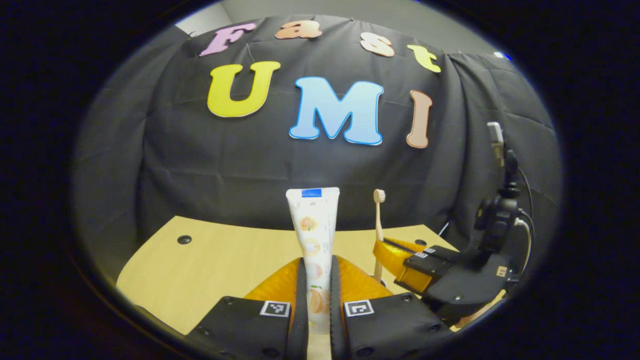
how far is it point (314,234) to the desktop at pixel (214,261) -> 45.6 centimeters
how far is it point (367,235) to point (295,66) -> 93.3 centimeters
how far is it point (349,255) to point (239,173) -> 61.5 centimeters
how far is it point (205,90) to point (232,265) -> 89.3 centimeters
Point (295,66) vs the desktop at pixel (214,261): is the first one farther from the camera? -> yep
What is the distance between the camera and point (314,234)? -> 10.8 centimeters
